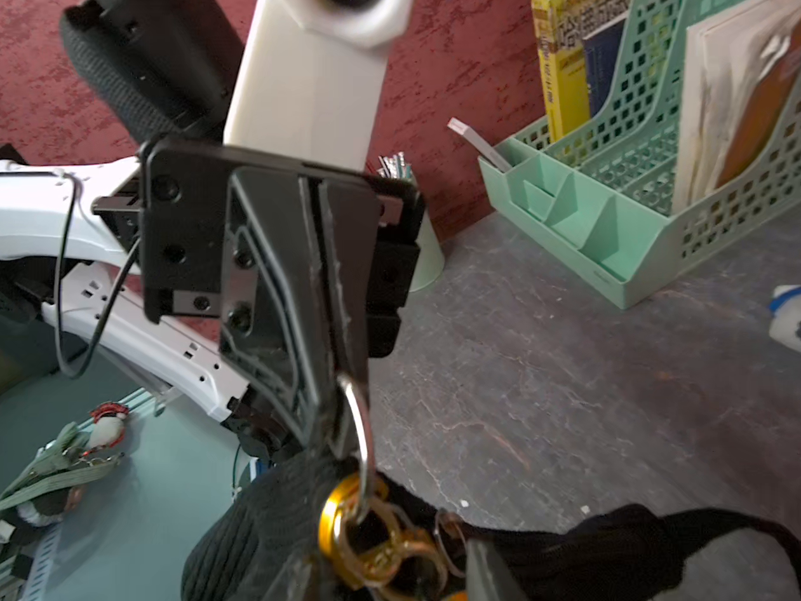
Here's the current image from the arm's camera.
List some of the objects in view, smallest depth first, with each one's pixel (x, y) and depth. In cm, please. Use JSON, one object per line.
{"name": "dark blue book", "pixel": [602, 46], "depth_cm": 59.5}
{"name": "small white plush toy", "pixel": [107, 430], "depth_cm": 73.7}

